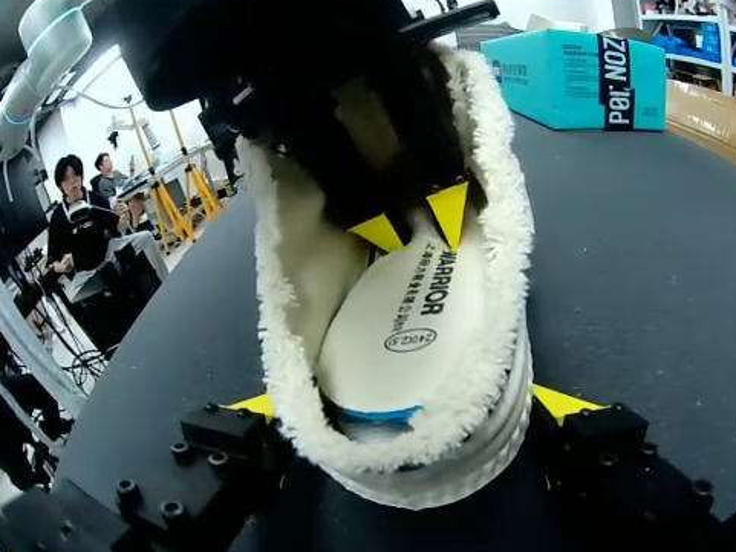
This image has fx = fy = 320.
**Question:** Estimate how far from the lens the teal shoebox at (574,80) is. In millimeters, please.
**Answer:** about 300 mm

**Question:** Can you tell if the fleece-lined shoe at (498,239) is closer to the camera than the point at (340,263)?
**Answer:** yes

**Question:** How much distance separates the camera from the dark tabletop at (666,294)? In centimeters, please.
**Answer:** about 11.0 cm

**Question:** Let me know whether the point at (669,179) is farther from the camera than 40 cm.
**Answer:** no

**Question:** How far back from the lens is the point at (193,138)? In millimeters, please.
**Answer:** about 3001 mm

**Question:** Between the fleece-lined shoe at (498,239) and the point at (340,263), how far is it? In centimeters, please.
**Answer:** about 7.5 cm

